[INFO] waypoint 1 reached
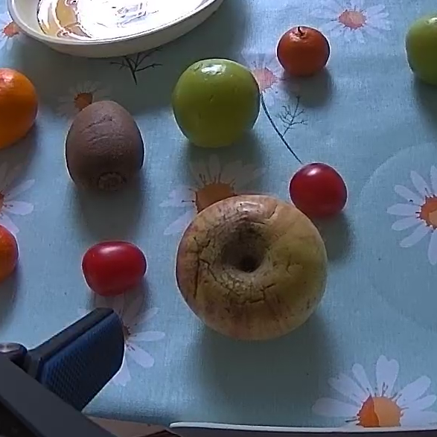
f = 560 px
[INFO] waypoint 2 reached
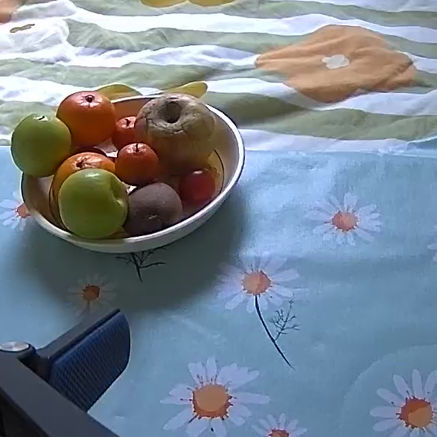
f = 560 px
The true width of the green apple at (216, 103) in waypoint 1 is 5.4 centimeters.
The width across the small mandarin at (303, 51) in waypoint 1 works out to 3.7 centimeters.
